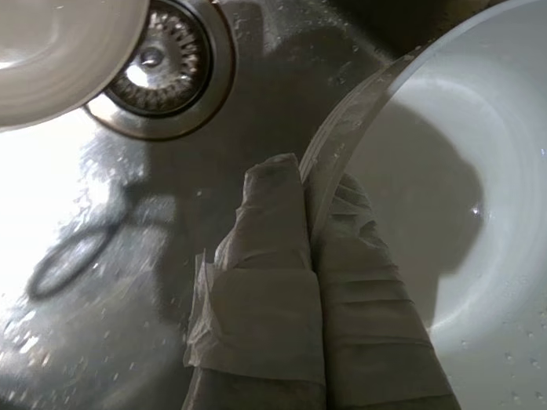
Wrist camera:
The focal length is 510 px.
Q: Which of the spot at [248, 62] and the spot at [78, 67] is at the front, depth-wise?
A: the spot at [78, 67]
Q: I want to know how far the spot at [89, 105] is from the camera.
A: 334 millimeters
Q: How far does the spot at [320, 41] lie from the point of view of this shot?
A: 369 millimeters
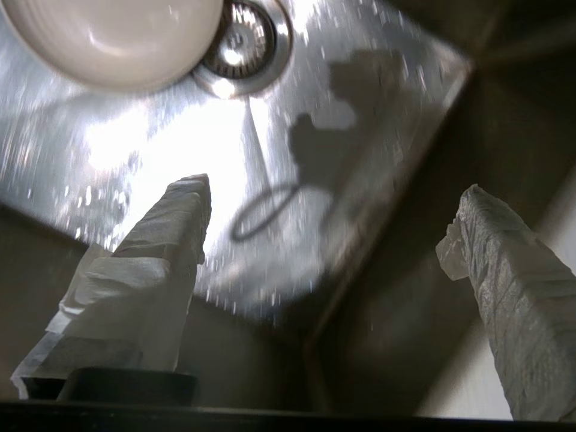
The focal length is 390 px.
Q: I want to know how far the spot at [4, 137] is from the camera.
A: 384 millimeters
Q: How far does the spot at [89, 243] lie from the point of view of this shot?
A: 415 millimeters
